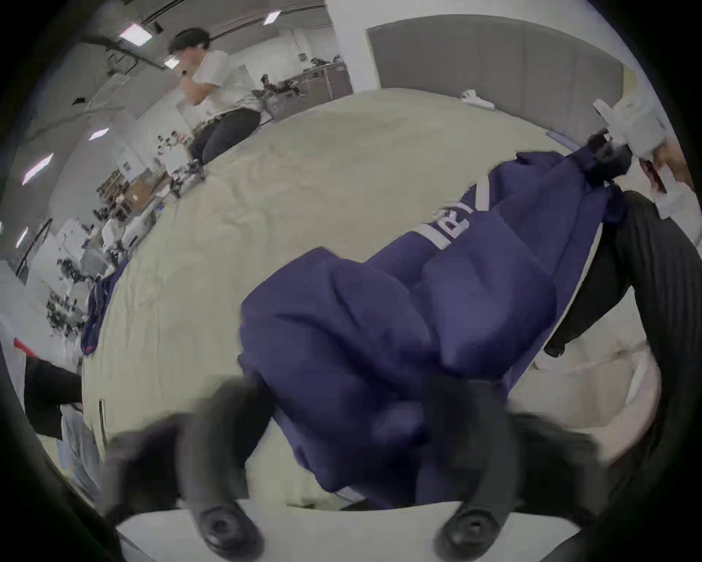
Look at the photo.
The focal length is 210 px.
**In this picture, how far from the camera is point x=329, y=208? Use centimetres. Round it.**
28 cm

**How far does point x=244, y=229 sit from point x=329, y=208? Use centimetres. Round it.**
15 cm

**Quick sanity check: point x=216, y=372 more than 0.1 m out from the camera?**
yep

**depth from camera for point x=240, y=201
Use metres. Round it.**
0.35 m

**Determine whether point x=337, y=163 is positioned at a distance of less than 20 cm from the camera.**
nope

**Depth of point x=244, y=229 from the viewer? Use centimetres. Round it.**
30 cm

